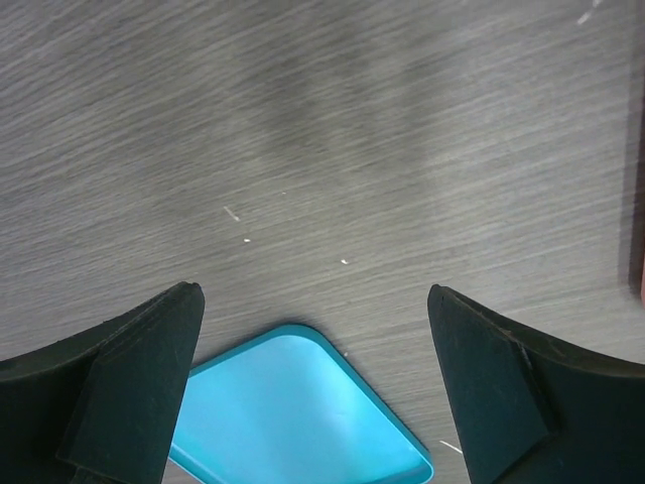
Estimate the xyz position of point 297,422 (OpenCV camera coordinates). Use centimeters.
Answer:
(-1.9, 13.6, 30.0)

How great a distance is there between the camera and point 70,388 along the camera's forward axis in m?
0.071

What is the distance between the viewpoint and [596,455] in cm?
6.3

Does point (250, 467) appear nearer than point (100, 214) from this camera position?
No

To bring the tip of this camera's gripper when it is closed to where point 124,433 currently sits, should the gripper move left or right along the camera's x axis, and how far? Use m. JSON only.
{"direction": "left", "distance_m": 0.043}

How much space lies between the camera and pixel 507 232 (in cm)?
20.4

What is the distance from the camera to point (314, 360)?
262 mm

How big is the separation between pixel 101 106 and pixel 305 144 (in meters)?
0.101

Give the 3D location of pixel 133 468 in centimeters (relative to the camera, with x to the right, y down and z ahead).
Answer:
(-4.6, 5.4, 9.5)

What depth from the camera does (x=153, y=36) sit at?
17.2 cm

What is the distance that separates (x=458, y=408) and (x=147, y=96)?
0.184 m

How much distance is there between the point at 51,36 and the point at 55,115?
0.036 meters

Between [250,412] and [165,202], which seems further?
[250,412]

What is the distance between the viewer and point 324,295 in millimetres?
237

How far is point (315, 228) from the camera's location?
21.4cm

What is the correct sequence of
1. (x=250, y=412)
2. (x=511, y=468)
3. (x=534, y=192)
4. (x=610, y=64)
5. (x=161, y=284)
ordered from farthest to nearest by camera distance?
(x=250, y=412), (x=161, y=284), (x=534, y=192), (x=610, y=64), (x=511, y=468)

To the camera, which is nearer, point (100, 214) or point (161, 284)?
point (100, 214)

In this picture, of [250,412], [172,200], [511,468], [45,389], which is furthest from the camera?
[250,412]

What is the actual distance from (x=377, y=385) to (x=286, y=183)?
157 mm

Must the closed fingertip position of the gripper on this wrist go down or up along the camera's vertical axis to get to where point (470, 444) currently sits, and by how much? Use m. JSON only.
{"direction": "down", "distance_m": 0.038}

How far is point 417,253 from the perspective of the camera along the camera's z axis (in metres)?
0.215

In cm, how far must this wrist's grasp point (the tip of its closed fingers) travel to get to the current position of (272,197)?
7.5

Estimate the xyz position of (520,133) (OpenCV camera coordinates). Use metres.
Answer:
(0.089, -0.050, 0.178)

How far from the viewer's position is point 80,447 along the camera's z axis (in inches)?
2.91

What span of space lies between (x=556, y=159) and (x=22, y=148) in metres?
0.268

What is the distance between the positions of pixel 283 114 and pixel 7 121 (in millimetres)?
142

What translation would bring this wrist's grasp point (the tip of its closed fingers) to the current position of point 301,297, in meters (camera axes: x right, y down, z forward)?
(-0.010, 0.014, 0.089)
